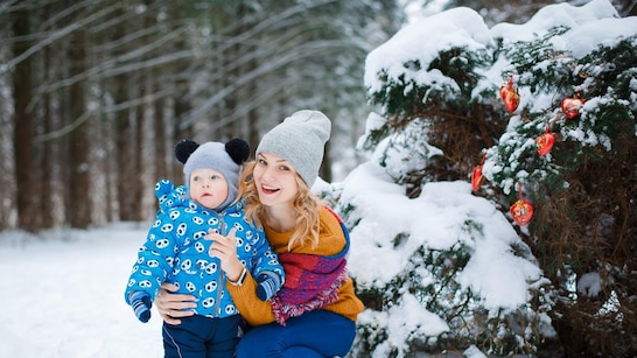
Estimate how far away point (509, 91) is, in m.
2.475
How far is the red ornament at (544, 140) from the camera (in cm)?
220.9
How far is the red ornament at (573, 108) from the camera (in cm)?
222.7
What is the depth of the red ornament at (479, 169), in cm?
264.1
